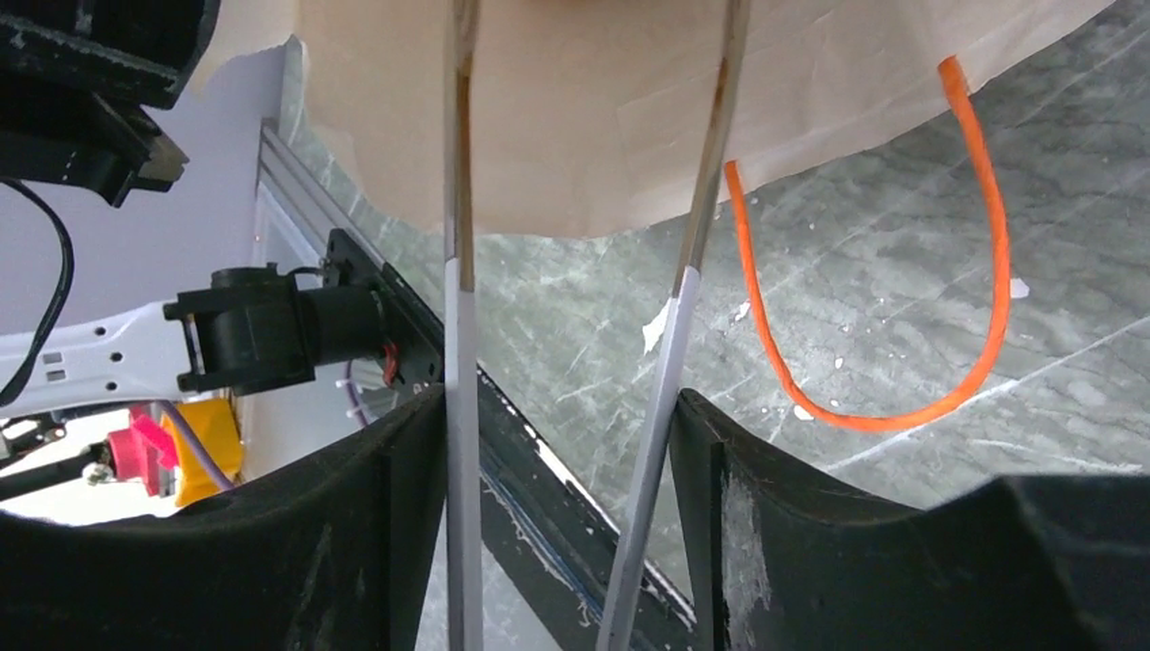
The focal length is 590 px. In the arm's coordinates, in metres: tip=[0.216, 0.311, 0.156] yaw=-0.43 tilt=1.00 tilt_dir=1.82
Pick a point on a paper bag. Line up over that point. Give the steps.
Paper bag: pixel (597, 68)
Going straight down, the gripper lands at: (809, 328)
Error right in the picture ~ -0.029 m
Error up in the picture ~ 0.092 m
Picture right, in the arm's axes = (cos(yaw), sin(yaw)) = (cos(-0.43), sin(-0.43)) = (0.909, -0.417)
Picture up, in the arm's axes = (-sin(yaw), cos(yaw)) = (0.417, 0.909)
Move = error right * picture right + error up * picture up = -0.029 * (0.909, -0.417) + 0.092 * (0.417, 0.909) = (0.012, 0.096) m
New position = tip + move = (0.216, 0.311) + (0.012, 0.096) = (0.228, 0.407) m
Distance to move = sqrt(0.012**2 + 0.096**2) = 0.097 m
Lined up before the move (within 0.02 m)? 0.097 >= 0.02, so no
